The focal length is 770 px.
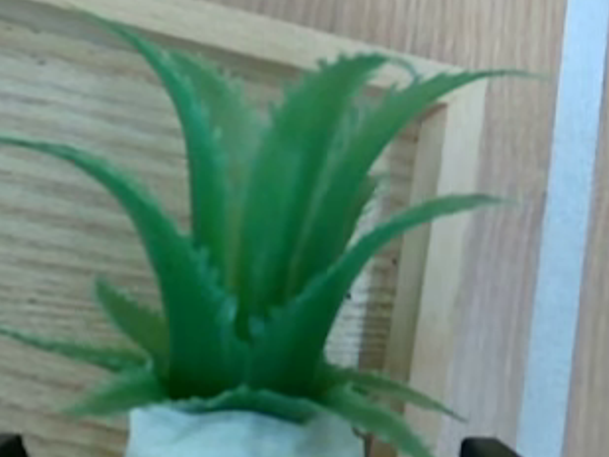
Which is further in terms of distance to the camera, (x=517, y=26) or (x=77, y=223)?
(x=517, y=26)

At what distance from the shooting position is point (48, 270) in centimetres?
14.6

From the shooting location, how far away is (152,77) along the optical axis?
0.154 m

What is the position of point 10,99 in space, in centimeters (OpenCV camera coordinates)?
(-5.6, -2.4, 14.8)

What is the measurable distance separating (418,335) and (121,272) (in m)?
0.059

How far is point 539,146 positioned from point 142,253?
0.315ft

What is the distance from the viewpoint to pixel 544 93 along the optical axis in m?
0.183

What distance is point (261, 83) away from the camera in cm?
15.4

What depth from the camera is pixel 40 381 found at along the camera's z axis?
0.473 ft

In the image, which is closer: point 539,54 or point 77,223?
point 77,223

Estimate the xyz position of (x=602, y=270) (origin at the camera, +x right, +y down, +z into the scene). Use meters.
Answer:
(0.072, 0.010, 0.182)

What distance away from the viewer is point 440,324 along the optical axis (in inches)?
5.82

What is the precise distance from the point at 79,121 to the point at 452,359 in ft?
0.309

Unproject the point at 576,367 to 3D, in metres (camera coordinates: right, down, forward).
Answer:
(0.065, 0.033, 0.178)

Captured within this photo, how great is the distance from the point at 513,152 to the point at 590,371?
2.18 inches

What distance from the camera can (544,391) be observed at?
17.5cm

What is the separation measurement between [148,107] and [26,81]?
2.3cm

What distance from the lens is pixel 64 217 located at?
148mm

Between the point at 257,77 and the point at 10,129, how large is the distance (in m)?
0.048

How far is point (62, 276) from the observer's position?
5.78 inches
